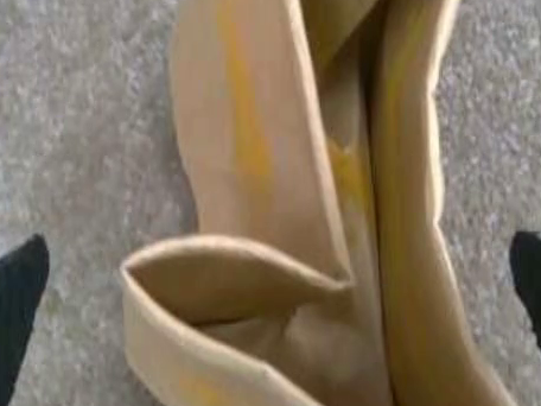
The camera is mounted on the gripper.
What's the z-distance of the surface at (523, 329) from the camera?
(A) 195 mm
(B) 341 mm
A
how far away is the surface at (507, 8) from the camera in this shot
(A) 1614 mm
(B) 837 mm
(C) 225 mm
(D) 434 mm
C
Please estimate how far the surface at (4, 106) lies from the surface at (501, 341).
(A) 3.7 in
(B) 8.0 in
B
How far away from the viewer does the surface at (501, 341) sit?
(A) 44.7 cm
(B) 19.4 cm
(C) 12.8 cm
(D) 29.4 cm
B
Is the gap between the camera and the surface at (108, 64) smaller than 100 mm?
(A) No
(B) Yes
A
